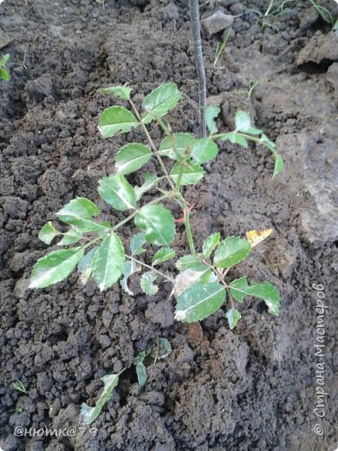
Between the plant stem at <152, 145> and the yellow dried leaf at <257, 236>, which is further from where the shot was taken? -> the yellow dried leaf
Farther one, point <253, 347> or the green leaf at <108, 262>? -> point <253, 347>
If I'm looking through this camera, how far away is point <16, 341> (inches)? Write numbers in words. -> twenty-one inches
